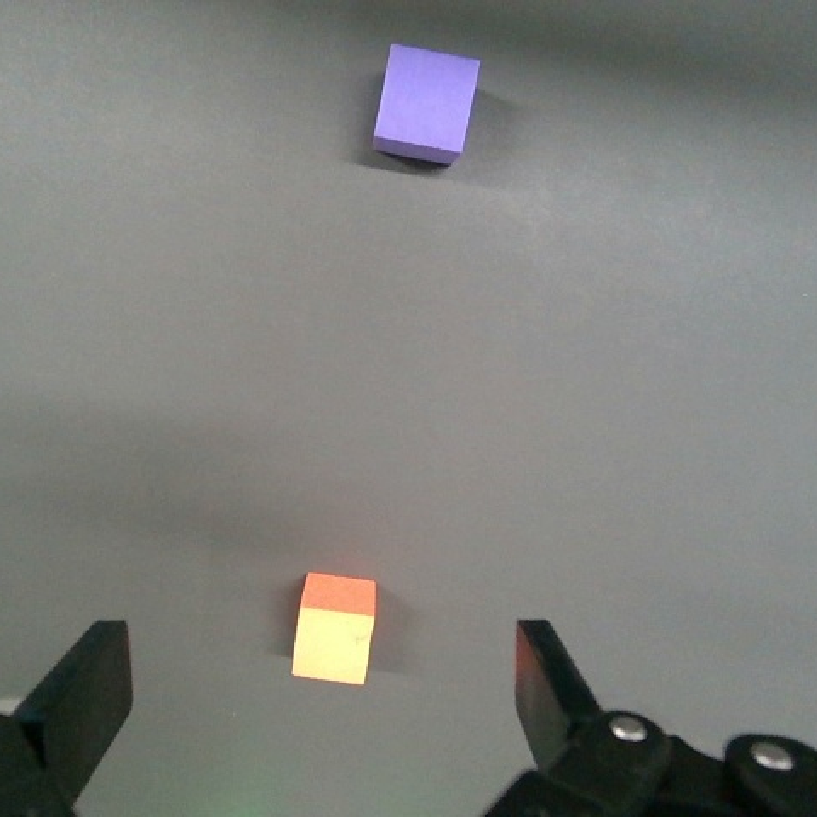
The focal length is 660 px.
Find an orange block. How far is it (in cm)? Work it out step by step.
Pixel: (336, 627)
Edges: (327, 681), (342, 575)
Apparent size = √((342 − 327)² + (681 − 575)²) = 107 px
True size ≈ 8.6 cm
Depth = focal length × true size / apparent size = 660 × 8.6 / 107 = 53.0 cm
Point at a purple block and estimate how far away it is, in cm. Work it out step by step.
Pixel: (426, 102)
Edges: (380, 96), (470, 114)
Apparent size = √((470 − 380)² + (114 − 96)²) = 92 px
True size ≈ 6.2 cm
Depth = focal length × true size / apparent size = 660 × 6.2 / 92 = 44.5 cm
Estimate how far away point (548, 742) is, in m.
0.123
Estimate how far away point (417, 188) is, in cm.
50.7
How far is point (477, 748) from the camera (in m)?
0.610
